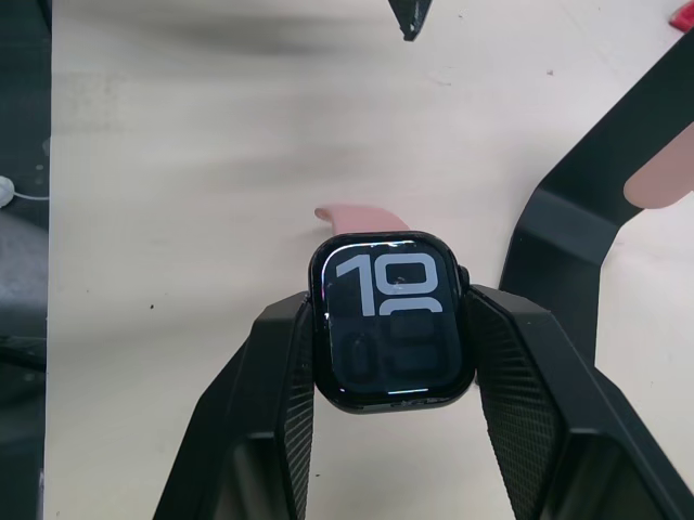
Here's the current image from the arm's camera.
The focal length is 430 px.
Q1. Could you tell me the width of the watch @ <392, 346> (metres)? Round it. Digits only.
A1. 0.03

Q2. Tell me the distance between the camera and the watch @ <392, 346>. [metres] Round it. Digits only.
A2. 0.09

